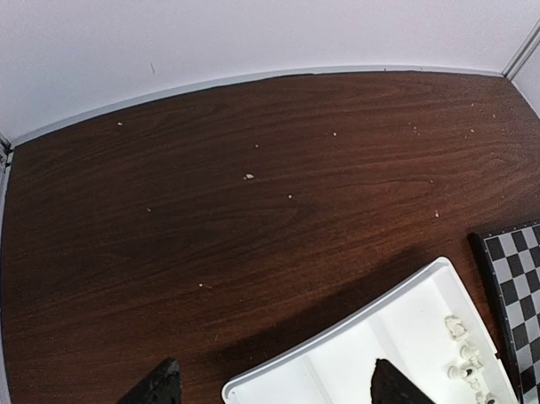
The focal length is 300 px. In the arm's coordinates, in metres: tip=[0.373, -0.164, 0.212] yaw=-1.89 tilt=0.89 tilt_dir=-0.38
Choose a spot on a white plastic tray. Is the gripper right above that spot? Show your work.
White plastic tray: at (316, 385)
Where the gripper would land: (263, 366)
Error right in the picture ~ 0.054 m
Error up in the picture ~ -0.021 m
Picture right, in the arm's axes = (cos(yaw), sin(yaw)) = (cos(-1.89), sin(-1.89)) = (-0.314, -0.949)
Picture up, in the arm's axes = (-sin(yaw), cos(yaw)) = (0.949, -0.314)
Move = error right * picture right + error up * picture up = 0.054 * (-0.314, -0.949) + (-0.021) * (0.949, -0.314) = (-0.037, -0.045) m
Target = tip + move = (0.373, -0.164) + (-0.037, -0.045) = (0.336, -0.209) m
Distance to move = sqrt((-0.037)**2 + (-0.045)**2) = 0.058 m
Lined up (within 0.02 m)? 0.058 >= 0.02, so no
